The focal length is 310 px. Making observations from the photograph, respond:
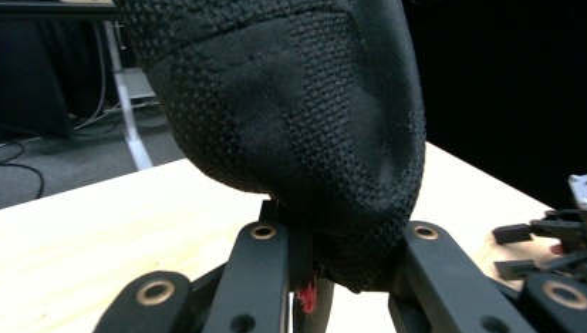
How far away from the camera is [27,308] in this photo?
0.967ft

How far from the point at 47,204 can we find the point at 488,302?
514 millimetres

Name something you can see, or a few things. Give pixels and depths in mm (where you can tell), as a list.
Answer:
- bag (293, 103): 63 mm
- small red tag (307, 298)

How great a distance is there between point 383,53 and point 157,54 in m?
0.047

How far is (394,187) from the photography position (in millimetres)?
72

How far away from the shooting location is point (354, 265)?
7.8 cm

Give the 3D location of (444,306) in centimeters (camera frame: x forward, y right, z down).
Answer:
(5.2, 2.6, 2.4)

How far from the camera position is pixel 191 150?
0.214ft

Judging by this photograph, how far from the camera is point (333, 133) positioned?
6.5cm

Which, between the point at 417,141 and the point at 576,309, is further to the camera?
the point at 417,141

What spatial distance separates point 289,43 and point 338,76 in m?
0.012

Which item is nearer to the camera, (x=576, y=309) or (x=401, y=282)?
(x=576, y=309)

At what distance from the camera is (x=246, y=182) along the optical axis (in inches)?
2.68

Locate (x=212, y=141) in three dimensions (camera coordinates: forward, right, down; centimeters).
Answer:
(6.3, -1.6, -0.5)

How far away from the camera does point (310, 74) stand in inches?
2.44

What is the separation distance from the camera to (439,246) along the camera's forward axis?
6.9cm
